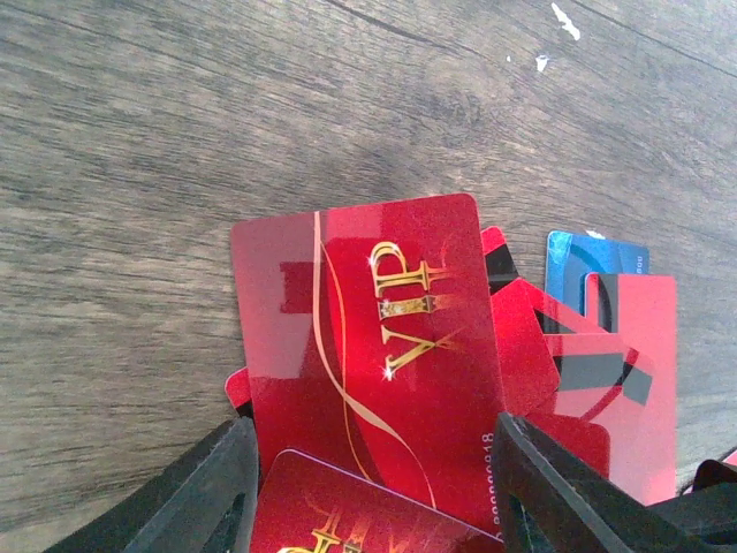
- In a nearest-first ordering of the blue card at (577,256) and the red credit card at (374,379) by distance from the camera, would placing the red credit card at (374,379) second be correct or wrong?
A) correct
B) wrong
- B)
- Starting your eye at the blue card at (577,256) in the image and moving it to the red credit card at (374,379), does your gaze move left or right?
A) right
B) left
- B)
- If the image were flipped left-to-right, on which side of the red credit card at (374,379) would the blue card at (577,256) be, left or right?
A) right
B) left
- B)
- If the camera focused exactly on the red credit card at (374,379), would the blue card at (577,256) be blurred because it lies behind the focus or in front of the focus?
A) behind the focus
B) in front of the focus
- A)
